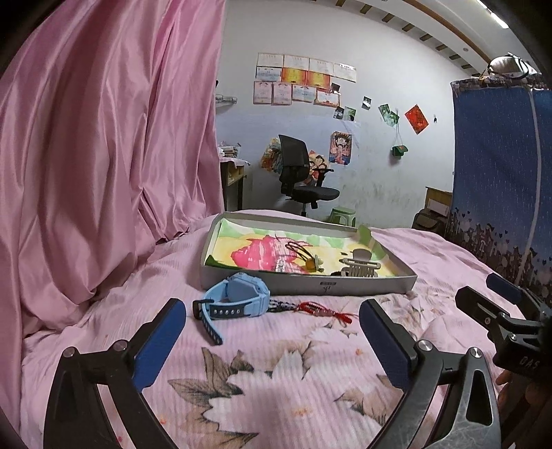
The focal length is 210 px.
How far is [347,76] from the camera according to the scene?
1.79m

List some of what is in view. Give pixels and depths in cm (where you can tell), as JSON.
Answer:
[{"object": "red cord bracelet", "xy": [320, 309]}, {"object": "small sparkly clip", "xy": [279, 265], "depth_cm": 32.8}, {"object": "grey tray", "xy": [310, 287], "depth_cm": 26.6}, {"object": "pink curtain", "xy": [104, 155], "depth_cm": 28.0}, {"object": "black cord", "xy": [312, 263]}, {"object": "blue curtain", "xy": [500, 173]}]

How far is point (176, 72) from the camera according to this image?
74.9cm

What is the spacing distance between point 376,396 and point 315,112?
2.41 m

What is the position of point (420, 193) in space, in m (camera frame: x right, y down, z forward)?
(1.972, -0.622, 2.281)

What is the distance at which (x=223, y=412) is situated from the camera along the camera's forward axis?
0.334 ft

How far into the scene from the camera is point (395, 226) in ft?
7.98

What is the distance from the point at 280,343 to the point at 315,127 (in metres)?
2.32

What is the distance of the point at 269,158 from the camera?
212.8cm

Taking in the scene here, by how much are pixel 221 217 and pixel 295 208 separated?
75.92 inches

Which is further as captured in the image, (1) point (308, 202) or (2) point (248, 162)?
(2) point (248, 162)

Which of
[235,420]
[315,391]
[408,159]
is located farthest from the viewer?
[408,159]

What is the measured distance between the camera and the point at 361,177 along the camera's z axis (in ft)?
7.28

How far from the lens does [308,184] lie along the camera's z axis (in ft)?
7.31

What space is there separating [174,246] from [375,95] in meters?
2.68

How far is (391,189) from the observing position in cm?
226.6

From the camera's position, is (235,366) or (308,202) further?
(308,202)

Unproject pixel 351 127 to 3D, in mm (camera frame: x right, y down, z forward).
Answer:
(876, -1257, 2020)
